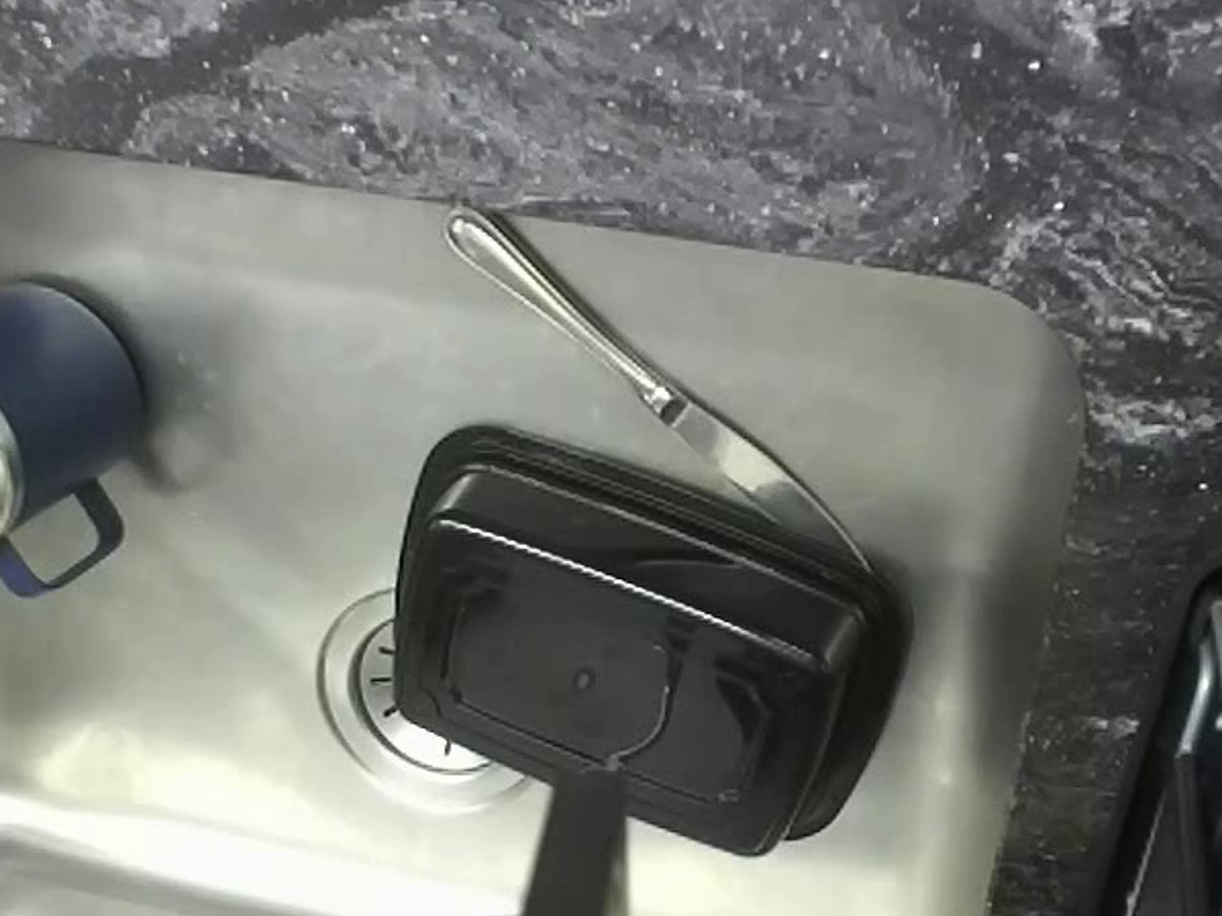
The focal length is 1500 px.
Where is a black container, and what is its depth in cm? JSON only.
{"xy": [602, 664], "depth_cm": 64.2}
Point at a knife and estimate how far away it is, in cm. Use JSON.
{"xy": [582, 325], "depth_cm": 60.3}
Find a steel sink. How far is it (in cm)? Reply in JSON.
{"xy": [278, 296], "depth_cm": 62.4}
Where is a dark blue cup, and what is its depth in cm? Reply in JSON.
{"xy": [54, 384], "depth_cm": 61.3}
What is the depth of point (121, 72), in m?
0.450
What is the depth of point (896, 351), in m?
0.584
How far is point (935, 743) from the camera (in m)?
0.662
